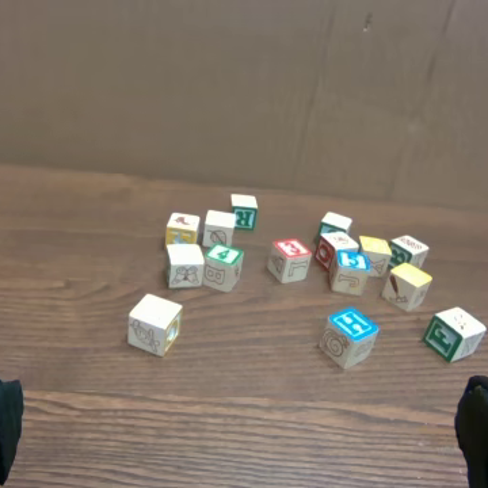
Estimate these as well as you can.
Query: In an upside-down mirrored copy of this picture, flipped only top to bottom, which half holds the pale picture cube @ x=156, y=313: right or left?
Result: Left
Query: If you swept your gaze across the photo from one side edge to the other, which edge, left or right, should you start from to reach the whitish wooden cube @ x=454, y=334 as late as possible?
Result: Left
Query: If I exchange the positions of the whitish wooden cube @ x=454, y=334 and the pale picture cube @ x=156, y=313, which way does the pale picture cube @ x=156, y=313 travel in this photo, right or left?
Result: Right
